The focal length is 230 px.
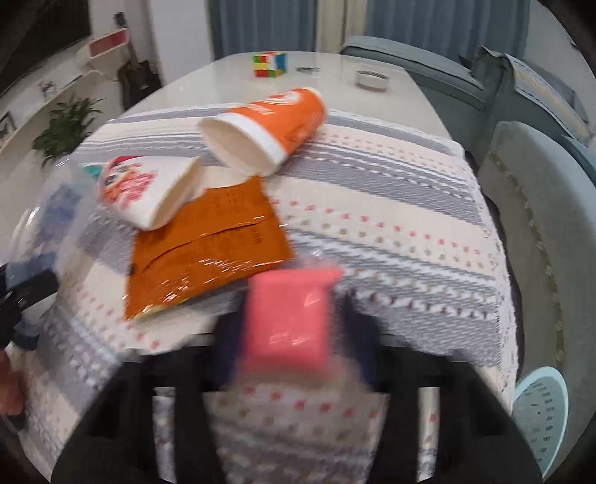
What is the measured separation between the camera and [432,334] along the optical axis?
11.2cm

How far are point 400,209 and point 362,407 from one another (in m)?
0.14

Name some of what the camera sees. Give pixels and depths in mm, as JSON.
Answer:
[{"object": "pink packet", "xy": [288, 319], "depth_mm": 92}, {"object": "orange wrapper", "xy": [201, 253], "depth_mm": 121}]

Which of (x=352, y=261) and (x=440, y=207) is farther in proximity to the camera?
(x=440, y=207)

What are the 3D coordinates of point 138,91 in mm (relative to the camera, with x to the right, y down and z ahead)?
(-1282, -1207, 1206)

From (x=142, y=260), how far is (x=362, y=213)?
0.16m

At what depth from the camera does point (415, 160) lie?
214mm

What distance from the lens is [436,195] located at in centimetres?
18.0

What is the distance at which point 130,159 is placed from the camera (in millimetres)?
142

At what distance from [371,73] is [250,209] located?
451mm

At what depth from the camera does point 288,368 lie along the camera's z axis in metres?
0.09

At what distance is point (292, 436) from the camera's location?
0.273 feet

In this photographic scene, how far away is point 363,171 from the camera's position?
19.5 cm

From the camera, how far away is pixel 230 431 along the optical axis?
83 mm

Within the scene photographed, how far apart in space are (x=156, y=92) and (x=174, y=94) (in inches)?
5.03

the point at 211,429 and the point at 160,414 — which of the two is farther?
the point at 160,414

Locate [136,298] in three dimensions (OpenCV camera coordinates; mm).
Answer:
(-96, 34, 109)

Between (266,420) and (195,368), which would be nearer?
(195,368)
